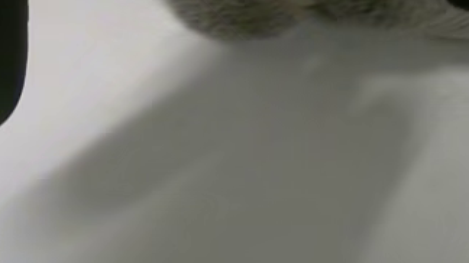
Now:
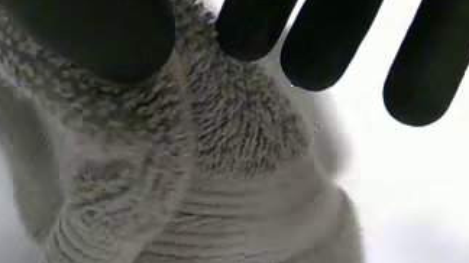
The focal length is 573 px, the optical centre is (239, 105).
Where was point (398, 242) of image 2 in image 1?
out of view
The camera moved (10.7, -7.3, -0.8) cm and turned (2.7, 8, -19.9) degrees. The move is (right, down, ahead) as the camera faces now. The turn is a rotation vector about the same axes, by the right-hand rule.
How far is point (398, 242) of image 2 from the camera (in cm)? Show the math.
Match in image 1: out of view, so can't triangulate
Depth ≈ 37.2 cm
